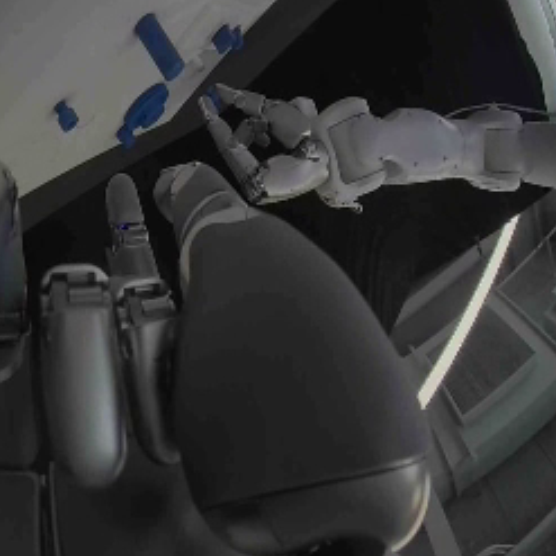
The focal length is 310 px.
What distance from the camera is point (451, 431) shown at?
235.4cm

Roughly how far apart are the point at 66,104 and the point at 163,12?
0.272 ft

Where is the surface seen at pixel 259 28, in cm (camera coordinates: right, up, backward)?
(-1.4, 30.3, -40.1)

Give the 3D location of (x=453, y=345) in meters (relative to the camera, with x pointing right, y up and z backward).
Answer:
(1.536, -0.475, -2.455)

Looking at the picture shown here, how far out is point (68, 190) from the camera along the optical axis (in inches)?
13.01

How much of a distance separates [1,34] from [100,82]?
107 mm

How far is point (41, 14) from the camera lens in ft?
0.27

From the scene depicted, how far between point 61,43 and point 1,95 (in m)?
0.04

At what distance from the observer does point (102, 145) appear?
29.5 centimetres

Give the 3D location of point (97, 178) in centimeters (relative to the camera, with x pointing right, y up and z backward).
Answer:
(-27.6, 12.3, -40.2)

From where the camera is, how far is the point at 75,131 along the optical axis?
213 mm

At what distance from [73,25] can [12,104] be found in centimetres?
4.8

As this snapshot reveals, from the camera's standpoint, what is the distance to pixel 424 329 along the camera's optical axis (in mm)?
2989

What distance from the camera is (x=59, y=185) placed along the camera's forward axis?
294 mm

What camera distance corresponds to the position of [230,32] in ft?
0.92

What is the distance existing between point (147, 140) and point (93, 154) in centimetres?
17.2

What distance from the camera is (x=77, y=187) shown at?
354 mm
